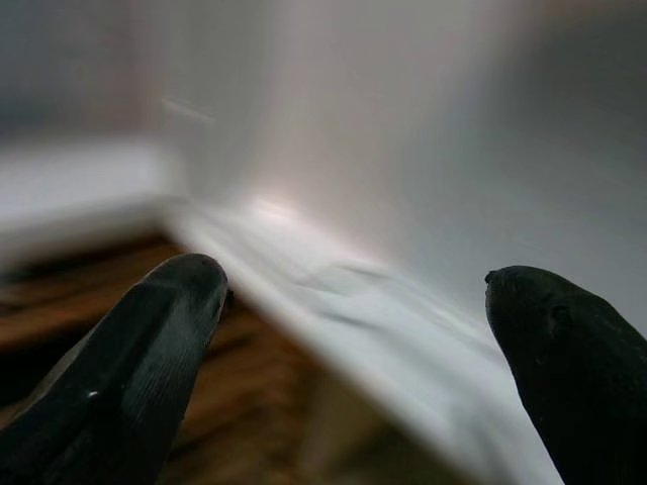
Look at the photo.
Is the surface at x=522, y=295 or is the surface at x=65, y=437 the farther one from the camera?
The surface at x=522, y=295
The surface at x=516, y=280 is how far from the camera, in metres? A rough figure will do.
0.09 m
Depth of the surface at x=494, y=306 from the viewer, in metres? A rough figure will do.
0.10 m
